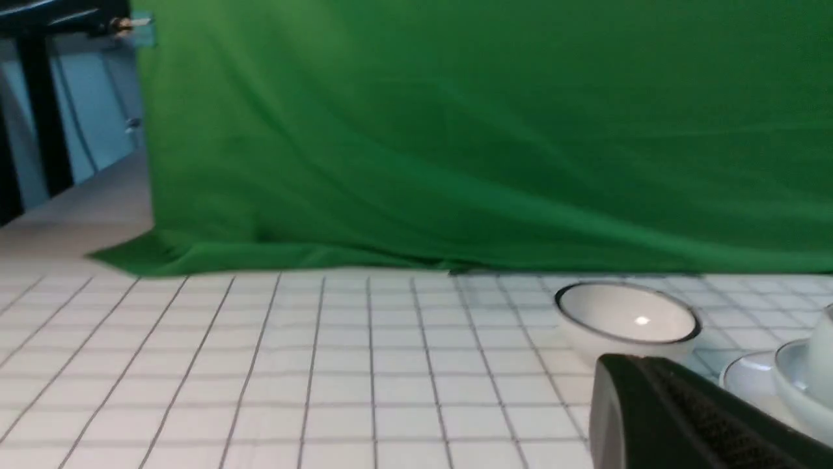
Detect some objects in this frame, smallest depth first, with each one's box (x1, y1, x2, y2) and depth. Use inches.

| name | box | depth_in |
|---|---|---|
| white bowl | [773, 339, 833, 446] | 17.2 |
| white saucer | [719, 352, 808, 434] | 18.6 |
| white bowl | [555, 282, 702, 366] | 20.5 |
| green cloth | [96, 0, 833, 275] | 26.0 |

